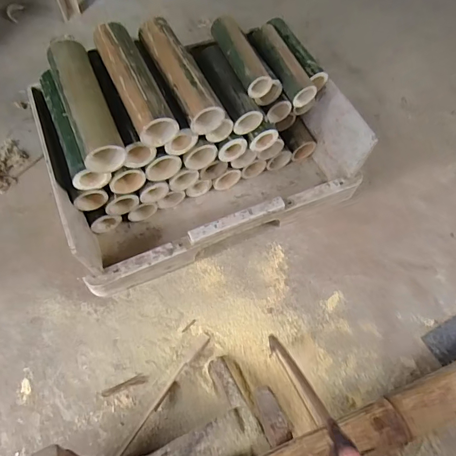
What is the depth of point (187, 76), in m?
0.683
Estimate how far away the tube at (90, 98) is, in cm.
66.9
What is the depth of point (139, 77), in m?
0.660
